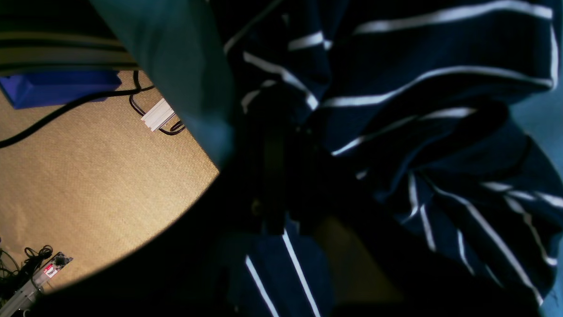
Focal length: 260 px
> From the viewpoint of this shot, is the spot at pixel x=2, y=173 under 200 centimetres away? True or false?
true
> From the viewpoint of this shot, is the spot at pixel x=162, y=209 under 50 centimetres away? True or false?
false
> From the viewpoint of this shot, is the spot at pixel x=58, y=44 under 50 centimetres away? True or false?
true
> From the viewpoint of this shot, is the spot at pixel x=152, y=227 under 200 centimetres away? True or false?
true
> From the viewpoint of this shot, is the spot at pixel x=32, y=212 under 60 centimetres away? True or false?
false
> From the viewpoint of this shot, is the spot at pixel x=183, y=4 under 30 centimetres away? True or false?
true
